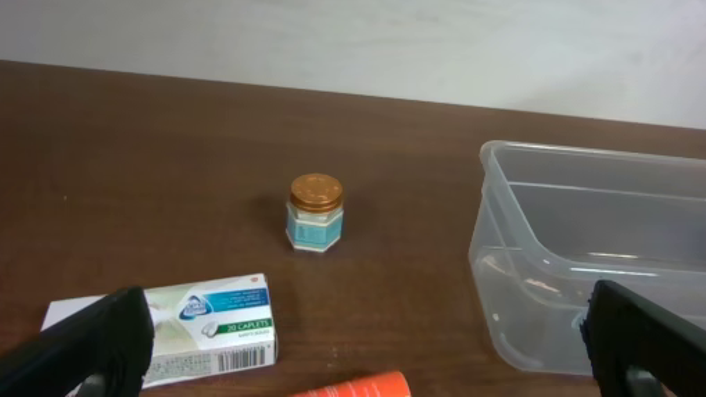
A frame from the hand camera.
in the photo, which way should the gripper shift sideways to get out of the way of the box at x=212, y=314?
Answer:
Right
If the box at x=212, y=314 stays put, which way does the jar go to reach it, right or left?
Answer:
Left
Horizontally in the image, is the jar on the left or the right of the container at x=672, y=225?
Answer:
Left
